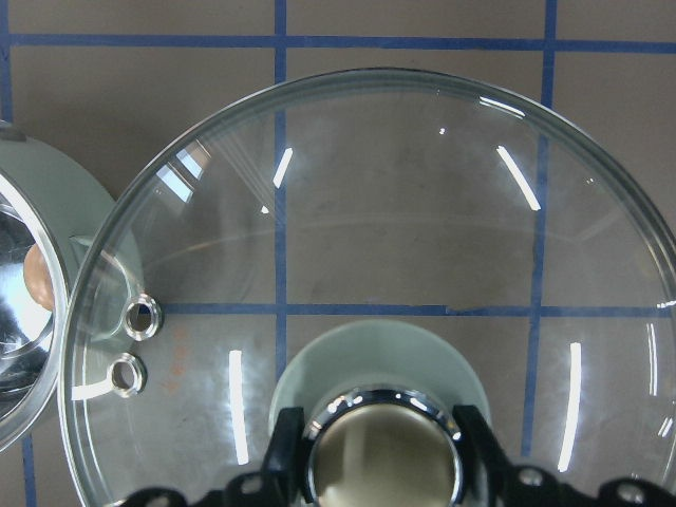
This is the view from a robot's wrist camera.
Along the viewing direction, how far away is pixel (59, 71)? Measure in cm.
42.6 cm or so.
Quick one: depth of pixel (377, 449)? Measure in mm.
136 mm or so.
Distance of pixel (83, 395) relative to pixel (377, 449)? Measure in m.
Roughly 0.155 m in a straight line.
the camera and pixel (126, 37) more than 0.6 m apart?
nope
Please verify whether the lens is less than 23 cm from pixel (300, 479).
yep
